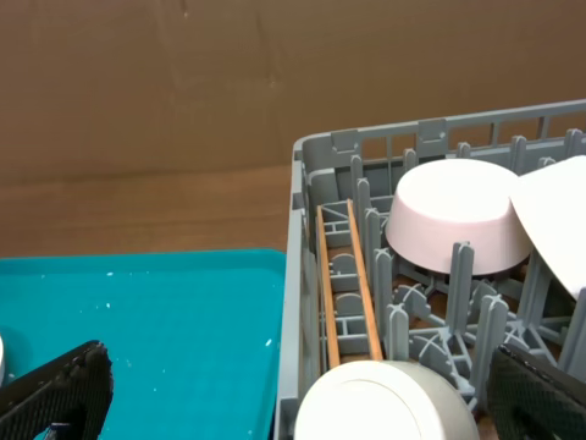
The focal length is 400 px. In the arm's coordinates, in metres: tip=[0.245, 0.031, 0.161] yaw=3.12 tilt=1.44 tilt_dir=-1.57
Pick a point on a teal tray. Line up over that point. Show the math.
Teal tray: pixel (181, 311)
Where the gripper would land: below the image
Error right in the image ~ -0.135 m
Error up in the image ~ 0.204 m
Image right, in the arm's axes = (cos(yaw), sin(yaw)) = (cos(3.12), sin(3.12)) = (-1.000, 0.022)
Image up, in the arm's axes = (-sin(yaw), cos(yaw)) = (-0.022, -1.000)
Move = error right * image right + error up * image up = -0.135 * (-1.000, 0.022) + 0.204 * (-0.022, -1.000) = (0.131, -0.207) m
Target = tip + move = (0.245, 0.031) + (0.131, -0.207) = (0.376, -0.176) m
Length of the move = sqrt(0.131**2 + (-0.207)**2) = 0.245 m
Lined up before the move (within 0.02 m)? 0.245 >= 0.02, so no
